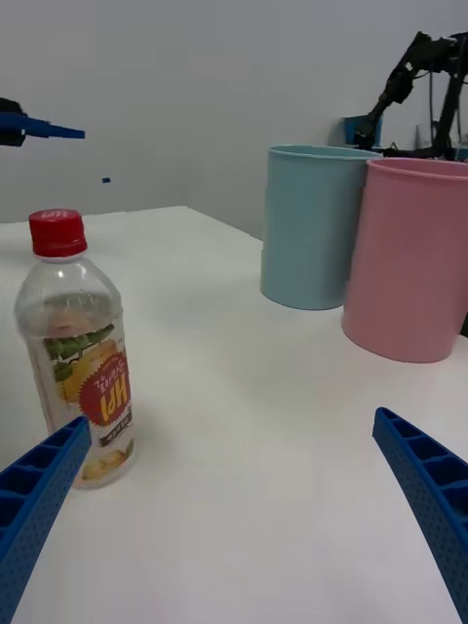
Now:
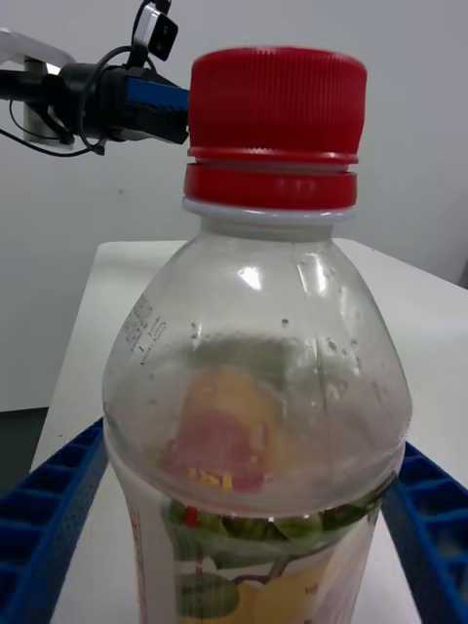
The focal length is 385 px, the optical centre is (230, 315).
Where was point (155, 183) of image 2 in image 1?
out of view
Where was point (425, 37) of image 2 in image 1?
[235, 20]
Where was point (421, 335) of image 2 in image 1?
[223, 280]
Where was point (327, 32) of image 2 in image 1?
[147, 10]
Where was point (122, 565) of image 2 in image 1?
[32, 427]
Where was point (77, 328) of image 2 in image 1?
out of view
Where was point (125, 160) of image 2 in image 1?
out of view
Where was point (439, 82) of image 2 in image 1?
[252, 60]
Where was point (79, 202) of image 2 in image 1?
out of view
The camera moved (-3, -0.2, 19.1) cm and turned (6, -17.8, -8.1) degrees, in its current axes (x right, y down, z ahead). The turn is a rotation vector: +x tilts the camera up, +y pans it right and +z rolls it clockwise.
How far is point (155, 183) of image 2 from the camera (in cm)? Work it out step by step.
In image 1: out of view, so can't triangulate
Estimated depth: about 124.9 cm
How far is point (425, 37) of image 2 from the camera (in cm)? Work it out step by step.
In image 1: (235, 20)
Lens distortion: too large to triangulate
Estimated depth: about 125.7 cm
